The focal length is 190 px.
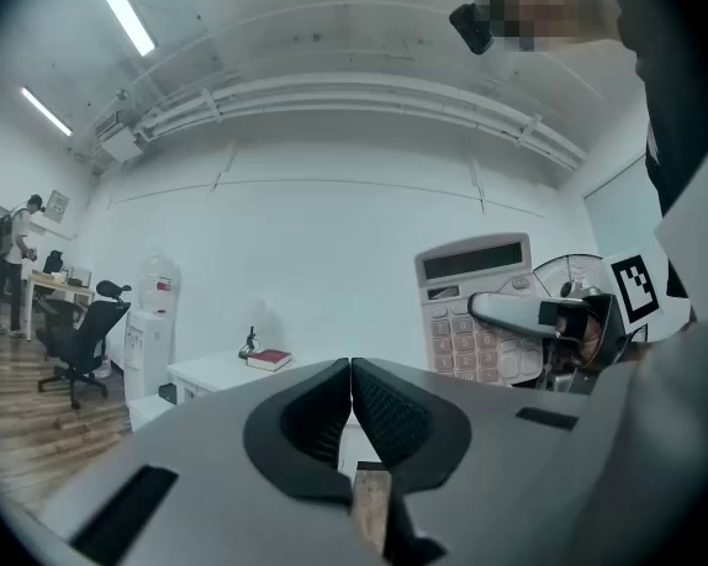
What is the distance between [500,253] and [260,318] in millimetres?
1186

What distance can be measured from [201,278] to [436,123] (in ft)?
9.191

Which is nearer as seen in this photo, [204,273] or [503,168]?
[204,273]

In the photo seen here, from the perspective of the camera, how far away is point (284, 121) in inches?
62.00

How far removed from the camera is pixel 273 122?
157.3 centimetres

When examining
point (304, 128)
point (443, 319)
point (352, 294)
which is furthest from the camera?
point (304, 128)

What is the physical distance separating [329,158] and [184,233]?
5.058ft

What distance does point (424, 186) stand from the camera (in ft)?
4.647

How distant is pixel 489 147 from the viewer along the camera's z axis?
1541 millimetres

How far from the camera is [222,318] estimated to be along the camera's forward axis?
46.90 inches

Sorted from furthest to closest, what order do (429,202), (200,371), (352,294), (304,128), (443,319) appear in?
(304,128) → (429,202) → (352,294) → (200,371) → (443,319)

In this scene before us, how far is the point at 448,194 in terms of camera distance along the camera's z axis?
4.627 ft

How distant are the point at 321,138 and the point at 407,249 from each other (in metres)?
1.397

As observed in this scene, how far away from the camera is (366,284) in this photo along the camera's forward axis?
1.255 metres

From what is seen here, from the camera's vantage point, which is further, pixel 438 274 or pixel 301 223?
pixel 301 223

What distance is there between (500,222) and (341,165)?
149.6 centimetres

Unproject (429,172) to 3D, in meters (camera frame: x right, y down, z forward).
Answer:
(0.692, -0.987, 1.451)

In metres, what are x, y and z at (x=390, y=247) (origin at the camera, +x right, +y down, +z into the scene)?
(0.262, -0.256, 1.309)

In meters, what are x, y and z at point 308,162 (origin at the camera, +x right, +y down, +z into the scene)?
(-0.402, -1.098, 1.464)

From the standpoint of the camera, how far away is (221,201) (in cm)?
138.2

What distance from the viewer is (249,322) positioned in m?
1.017

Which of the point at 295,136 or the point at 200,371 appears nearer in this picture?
the point at 200,371

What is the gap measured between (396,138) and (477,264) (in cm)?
197.8
